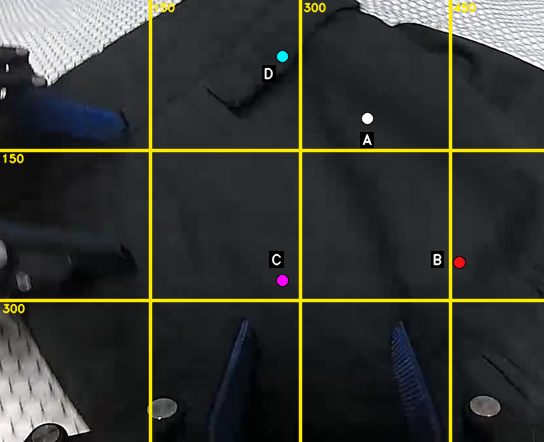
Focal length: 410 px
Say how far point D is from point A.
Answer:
6.4 centimetres
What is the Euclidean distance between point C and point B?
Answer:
6.9 centimetres
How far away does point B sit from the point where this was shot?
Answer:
14.7 centimetres
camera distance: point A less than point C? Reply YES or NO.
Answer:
NO
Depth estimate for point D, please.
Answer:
21.6 centimetres
